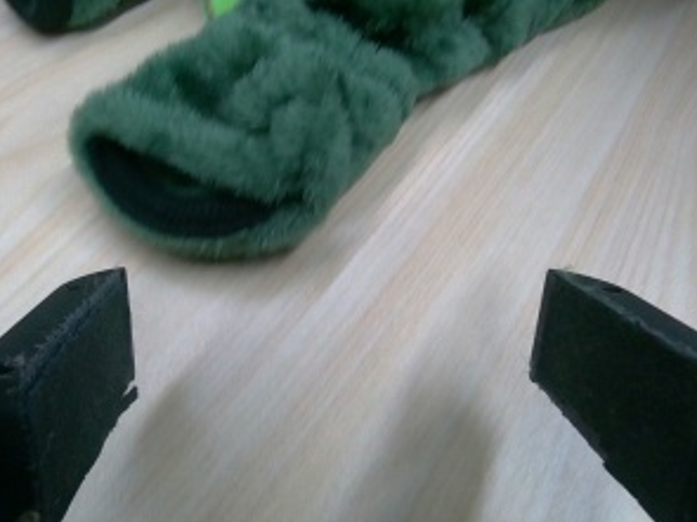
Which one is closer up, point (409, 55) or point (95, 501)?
Point (95, 501), by the look of it.

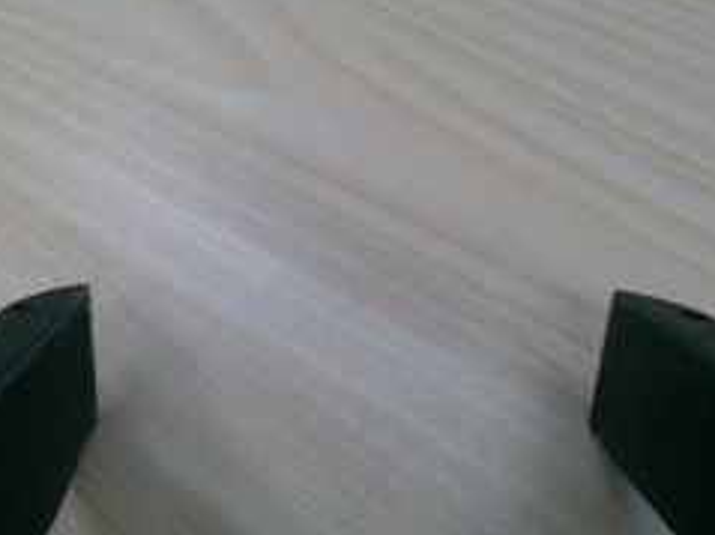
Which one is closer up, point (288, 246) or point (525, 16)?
Point (288, 246), by the look of it.

